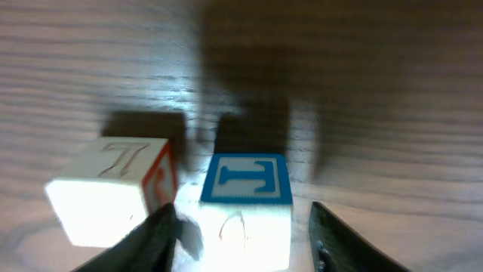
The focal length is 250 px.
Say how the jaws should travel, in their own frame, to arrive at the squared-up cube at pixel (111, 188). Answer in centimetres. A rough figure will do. left 4, up 2, back 1
